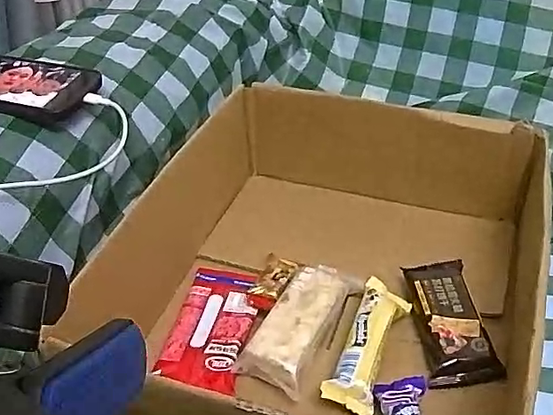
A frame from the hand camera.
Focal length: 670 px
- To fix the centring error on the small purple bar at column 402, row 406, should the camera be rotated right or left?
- Right
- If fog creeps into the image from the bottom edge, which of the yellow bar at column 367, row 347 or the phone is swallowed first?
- The yellow bar
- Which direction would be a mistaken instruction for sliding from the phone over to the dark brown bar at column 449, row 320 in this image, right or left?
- Left
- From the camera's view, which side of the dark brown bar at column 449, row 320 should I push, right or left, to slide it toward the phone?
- Right
